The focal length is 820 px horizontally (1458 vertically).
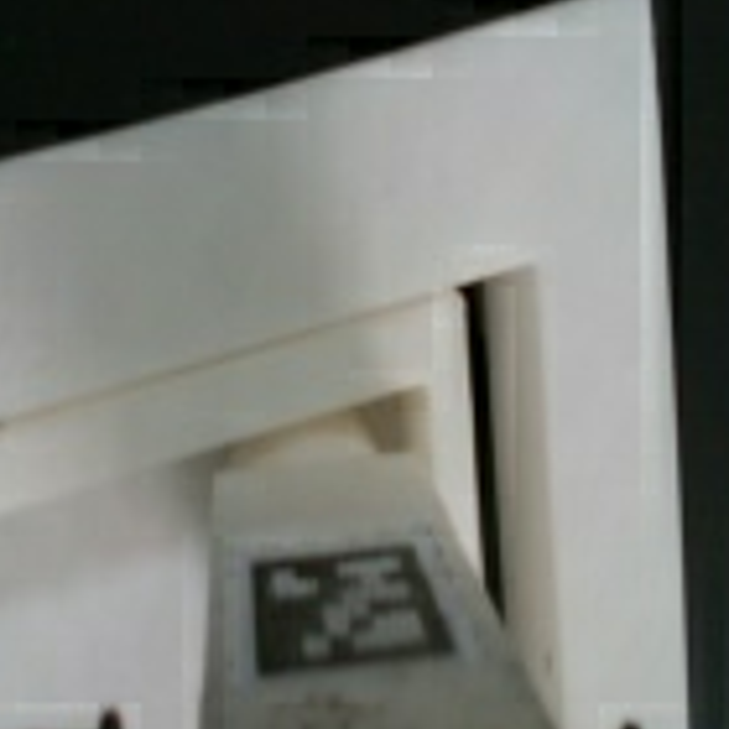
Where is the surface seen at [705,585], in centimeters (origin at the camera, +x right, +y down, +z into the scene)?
(6.6, 2.4, 16.5)

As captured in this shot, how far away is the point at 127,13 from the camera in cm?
13.8

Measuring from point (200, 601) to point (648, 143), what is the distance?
87mm

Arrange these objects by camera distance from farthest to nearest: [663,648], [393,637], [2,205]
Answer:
[663,648] → [2,205] → [393,637]

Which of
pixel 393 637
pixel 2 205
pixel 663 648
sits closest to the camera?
pixel 393 637

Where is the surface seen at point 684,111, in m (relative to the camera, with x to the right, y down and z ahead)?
(0.058, -0.026, 0.155)

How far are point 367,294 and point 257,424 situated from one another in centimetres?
2.0

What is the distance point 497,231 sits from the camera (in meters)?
0.124

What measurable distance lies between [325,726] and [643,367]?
7.7 cm

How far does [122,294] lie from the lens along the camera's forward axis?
0.382 ft

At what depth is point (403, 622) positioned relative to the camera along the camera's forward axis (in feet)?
0.267

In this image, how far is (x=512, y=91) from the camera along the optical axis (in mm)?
122

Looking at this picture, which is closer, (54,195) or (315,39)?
(54,195)

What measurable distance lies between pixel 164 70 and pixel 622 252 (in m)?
0.077

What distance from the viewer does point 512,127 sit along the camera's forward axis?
0.123 meters

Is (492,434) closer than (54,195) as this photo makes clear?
No

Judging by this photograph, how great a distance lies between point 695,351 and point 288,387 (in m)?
0.082

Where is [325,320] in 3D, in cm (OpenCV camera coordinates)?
(-0.6, -0.4, 12.2)

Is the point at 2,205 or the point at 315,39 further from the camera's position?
the point at 315,39

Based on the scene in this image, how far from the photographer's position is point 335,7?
0.470 ft

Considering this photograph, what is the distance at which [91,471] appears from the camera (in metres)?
0.119

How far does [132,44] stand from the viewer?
138mm

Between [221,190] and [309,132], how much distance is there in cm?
1.4
